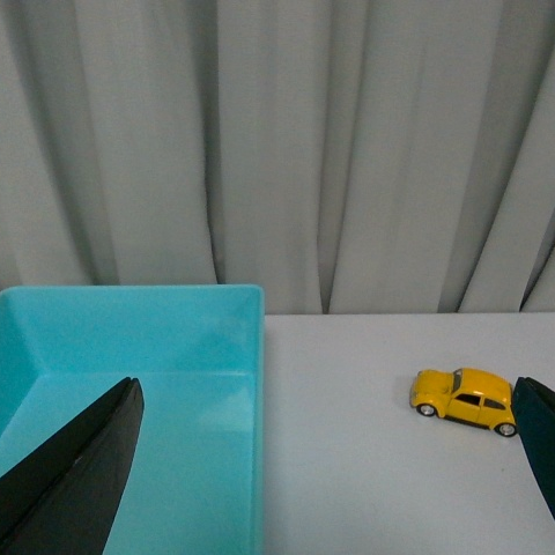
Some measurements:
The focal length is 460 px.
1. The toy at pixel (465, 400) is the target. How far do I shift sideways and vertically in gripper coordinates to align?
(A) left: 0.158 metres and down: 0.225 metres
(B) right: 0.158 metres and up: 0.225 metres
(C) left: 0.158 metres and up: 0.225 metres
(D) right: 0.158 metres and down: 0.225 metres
(D)
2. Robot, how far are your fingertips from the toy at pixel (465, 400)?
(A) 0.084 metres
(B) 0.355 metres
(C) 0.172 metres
(B)
